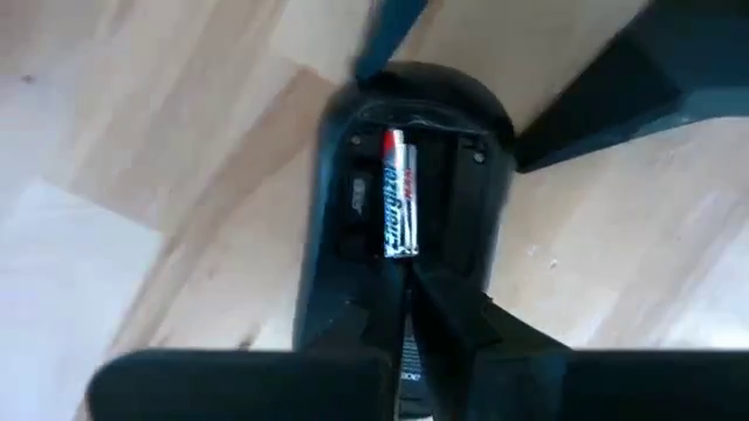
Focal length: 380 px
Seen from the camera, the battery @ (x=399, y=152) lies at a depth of 103 millimeters.
